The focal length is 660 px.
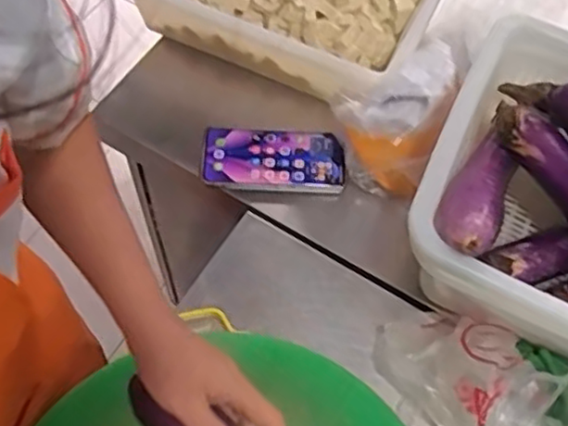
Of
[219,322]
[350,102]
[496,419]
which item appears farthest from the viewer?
[350,102]

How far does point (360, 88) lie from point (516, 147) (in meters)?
0.17

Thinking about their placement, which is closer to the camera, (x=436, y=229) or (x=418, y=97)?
(x=436, y=229)

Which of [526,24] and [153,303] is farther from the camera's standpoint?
[526,24]

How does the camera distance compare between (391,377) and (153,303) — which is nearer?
(153,303)

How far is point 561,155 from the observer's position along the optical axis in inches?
24.45

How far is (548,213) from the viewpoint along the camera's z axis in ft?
2.29

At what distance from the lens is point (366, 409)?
1.897ft

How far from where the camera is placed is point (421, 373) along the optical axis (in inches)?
23.42

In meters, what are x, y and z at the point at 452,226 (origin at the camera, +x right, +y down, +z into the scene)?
(0.138, 0.011, 0.539)

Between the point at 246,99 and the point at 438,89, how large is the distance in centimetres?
27.4

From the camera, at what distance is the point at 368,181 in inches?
29.14

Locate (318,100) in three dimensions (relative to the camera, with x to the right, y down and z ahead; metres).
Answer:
(0.042, -0.139, 0.816)

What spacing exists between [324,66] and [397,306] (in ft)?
0.89

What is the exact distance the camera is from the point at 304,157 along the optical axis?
2.472 feet

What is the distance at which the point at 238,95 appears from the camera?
862 millimetres

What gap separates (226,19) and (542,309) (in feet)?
1.52

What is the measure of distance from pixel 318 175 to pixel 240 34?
0.19m

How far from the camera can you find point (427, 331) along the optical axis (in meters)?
0.65

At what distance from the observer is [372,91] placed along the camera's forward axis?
699 mm

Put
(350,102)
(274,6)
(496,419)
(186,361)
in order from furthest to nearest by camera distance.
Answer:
(274,6), (350,102), (496,419), (186,361)

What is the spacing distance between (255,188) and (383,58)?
23.9 cm

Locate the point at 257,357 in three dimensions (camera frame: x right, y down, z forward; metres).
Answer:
(-0.024, 0.131, 0.597)
